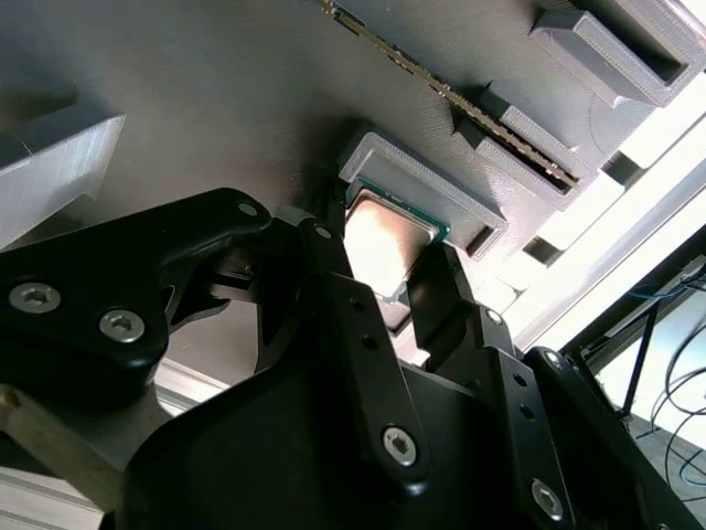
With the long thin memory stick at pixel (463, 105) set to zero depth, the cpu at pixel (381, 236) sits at 37 mm.
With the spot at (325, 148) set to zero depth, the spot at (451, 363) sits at -27 mm.
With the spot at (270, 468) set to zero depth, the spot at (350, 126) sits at 81 mm.
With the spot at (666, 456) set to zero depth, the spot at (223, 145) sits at -1320 mm.
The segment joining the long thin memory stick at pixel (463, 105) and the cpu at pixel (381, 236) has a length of 53 mm.
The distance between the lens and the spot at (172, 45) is 129 mm.
